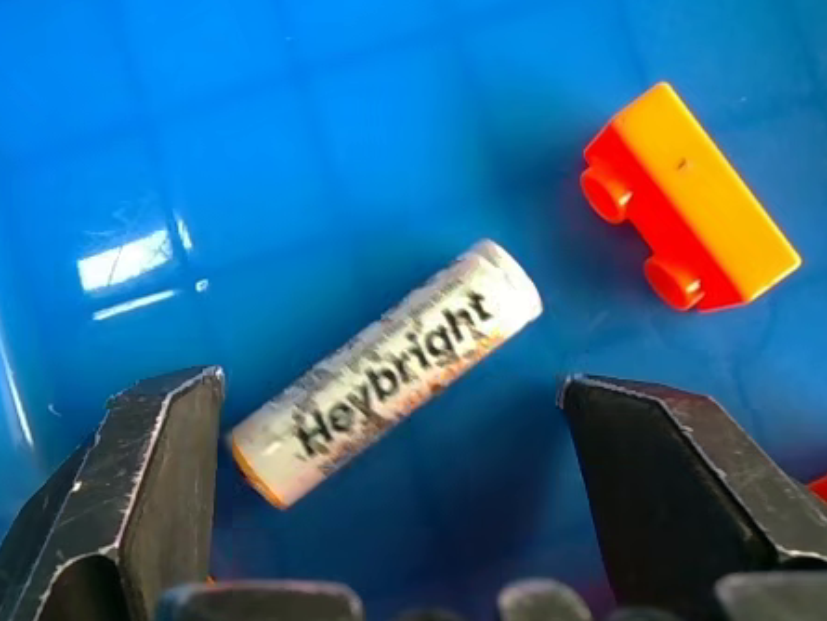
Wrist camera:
Query: What's the grasp width for the battery? (Unit: mm)
Result: About 12 mm.
Query: The length of the battery is what? (Unit: mm)
Result: About 46 mm.
